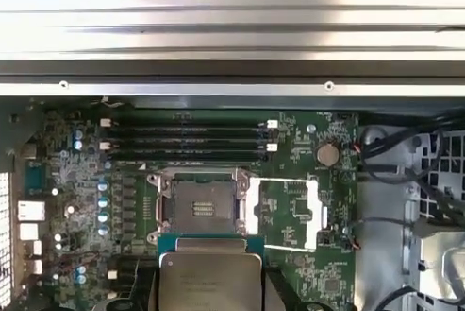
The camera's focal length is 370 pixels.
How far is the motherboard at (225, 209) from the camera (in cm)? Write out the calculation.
Actual size ≈ 28.6 cm
Edges: (45, 209), (355, 209)
Size in pixels = 355 - 45 = 310 px
Distance = focal length · actual size / size in pixels = 370 · 28.6 / 310 = 34.1 cm
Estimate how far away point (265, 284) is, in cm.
15.1
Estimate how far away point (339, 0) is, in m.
0.191
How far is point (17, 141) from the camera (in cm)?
28.0
